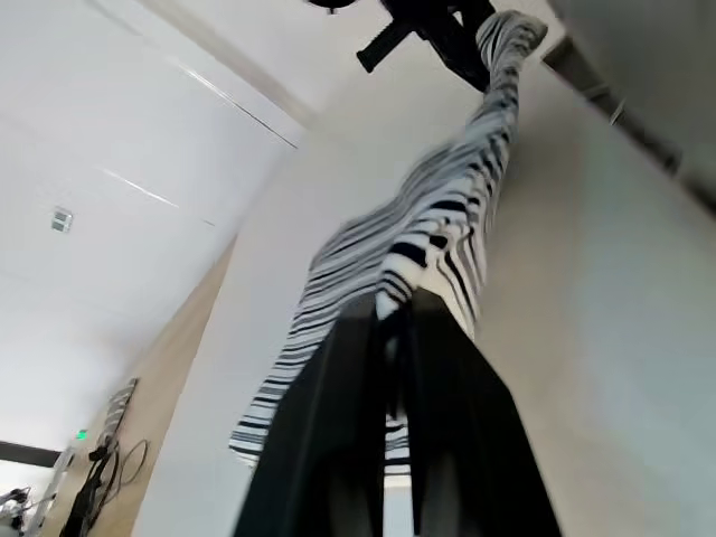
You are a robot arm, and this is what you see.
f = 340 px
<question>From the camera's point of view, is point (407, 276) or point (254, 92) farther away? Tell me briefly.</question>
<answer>Point (254, 92) is further away.</answer>
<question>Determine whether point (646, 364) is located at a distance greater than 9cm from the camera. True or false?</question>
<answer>true</answer>
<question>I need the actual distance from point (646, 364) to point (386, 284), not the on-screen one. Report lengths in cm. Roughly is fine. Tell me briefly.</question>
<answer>Close to 12cm.</answer>
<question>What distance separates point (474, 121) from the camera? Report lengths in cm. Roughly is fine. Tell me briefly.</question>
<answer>About 16cm.</answer>
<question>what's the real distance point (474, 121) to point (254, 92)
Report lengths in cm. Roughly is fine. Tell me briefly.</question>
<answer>Approximately 94cm.</answer>
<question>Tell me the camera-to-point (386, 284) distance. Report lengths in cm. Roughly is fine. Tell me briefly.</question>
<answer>I'd estimate 8cm.</answer>
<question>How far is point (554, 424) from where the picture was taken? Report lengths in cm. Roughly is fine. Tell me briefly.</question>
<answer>It's 15cm away.</answer>
